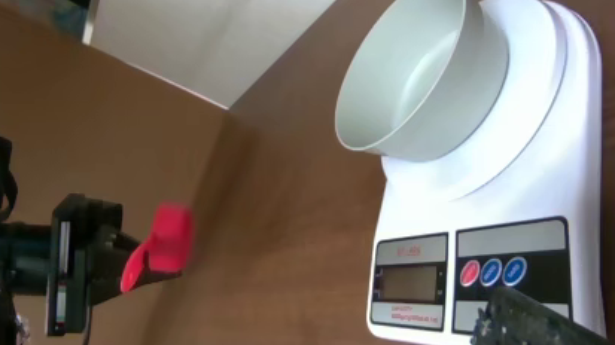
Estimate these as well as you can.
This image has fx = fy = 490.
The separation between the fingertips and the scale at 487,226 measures 21 centimetres.
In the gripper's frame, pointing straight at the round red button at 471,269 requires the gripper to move down.
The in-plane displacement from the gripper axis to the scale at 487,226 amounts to 12 centimetres to the right and 8 centimetres down.
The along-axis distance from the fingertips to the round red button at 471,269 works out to 13 centimetres.
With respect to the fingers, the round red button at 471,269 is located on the right.
